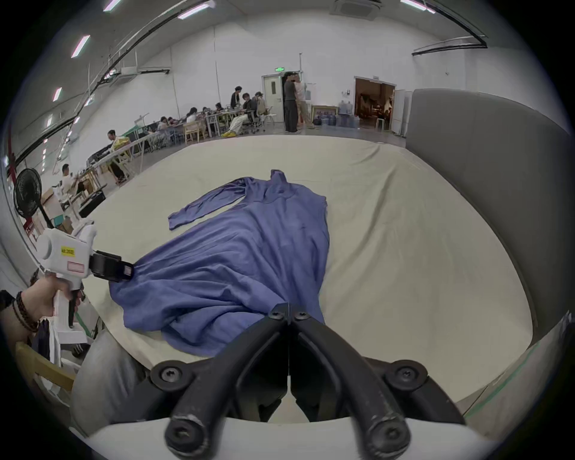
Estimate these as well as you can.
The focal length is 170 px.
depth reading for the surface at column 319, row 102 - 5.20 m
depth reading for the surface at column 414, row 238 - 0.32 m
depth reading for the surface at column 320, row 161 - 0.69 m
depth reading for the surface at column 360, row 277 - 0.27 m
depth reading for the surface at column 404, row 123 - 4.24 m
depth reading for the surface at column 347, row 122 - 4.93 m
line length the surface at column 319, row 102 to the surface at column 246, row 126 - 3.18 m
